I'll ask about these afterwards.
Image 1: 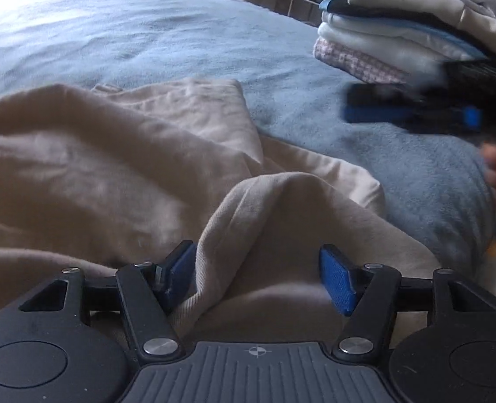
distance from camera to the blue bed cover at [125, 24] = 50.2 cm
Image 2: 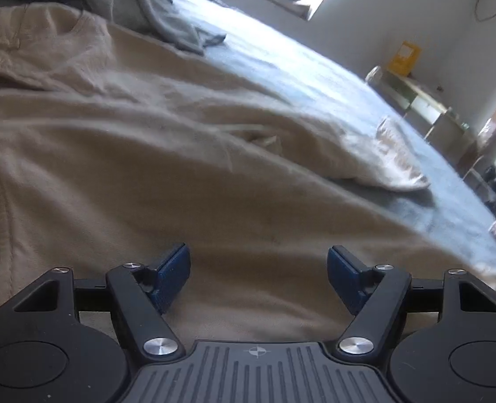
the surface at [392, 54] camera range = 211.7 cm
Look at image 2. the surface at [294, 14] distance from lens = 197.5 cm
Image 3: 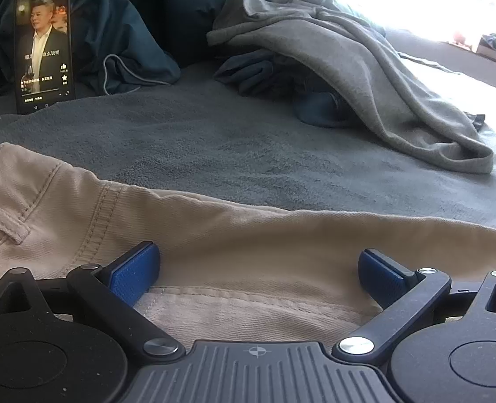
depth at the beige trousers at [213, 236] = 13.3 cm
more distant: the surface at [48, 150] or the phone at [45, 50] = the phone at [45, 50]
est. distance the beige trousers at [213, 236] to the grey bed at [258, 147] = 15.2 cm
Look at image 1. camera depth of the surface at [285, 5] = 165.7 cm
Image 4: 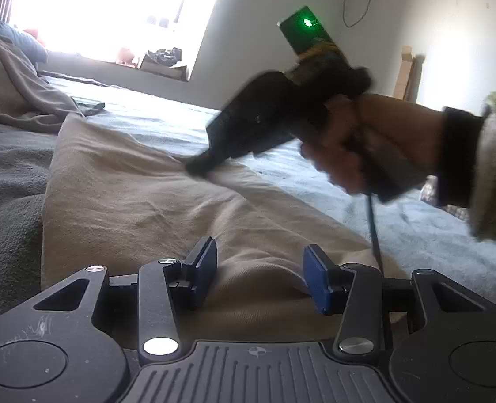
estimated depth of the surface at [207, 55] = 213.0 cm
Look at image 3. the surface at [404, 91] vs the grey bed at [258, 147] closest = the grey bed at [258, 147]
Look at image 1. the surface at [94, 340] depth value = 6.0 cm
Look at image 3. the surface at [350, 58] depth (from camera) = 35.3 cm
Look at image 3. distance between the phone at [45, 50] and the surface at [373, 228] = 36.9 cm
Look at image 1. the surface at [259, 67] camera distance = 42.8 cm
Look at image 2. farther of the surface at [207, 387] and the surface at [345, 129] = the surface at [345, 129]
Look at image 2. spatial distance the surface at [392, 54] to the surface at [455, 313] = 254.5 cm
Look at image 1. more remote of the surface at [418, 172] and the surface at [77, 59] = the surface at [77, 59]
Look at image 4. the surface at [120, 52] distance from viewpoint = 216.1 cm
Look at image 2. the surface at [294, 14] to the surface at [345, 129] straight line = 180.9 cm
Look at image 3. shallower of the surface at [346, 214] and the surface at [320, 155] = the surface at [346, 214]
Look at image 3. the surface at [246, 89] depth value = 40.2 cm
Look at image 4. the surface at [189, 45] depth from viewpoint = 224.1 cm
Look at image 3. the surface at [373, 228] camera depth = 14.0 cm
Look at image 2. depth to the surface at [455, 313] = 6.4 cm
